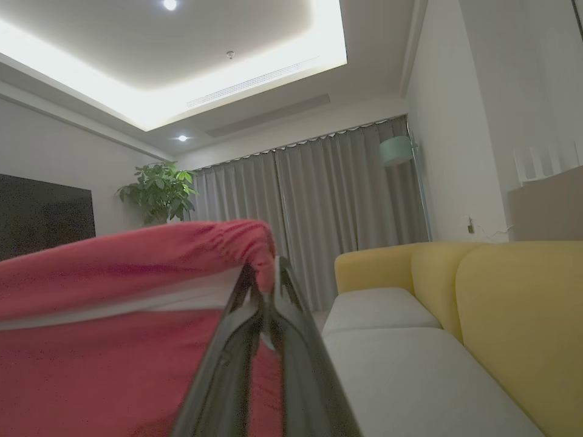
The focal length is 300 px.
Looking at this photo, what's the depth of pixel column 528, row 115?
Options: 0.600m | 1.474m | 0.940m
1.474m
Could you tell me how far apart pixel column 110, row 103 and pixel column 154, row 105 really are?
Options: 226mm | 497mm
497mm
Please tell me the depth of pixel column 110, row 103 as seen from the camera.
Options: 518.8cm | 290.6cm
290.6cm
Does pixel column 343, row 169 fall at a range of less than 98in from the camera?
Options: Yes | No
No
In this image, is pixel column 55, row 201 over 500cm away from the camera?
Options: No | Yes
No
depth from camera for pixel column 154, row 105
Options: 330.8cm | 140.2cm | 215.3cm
330.8cm
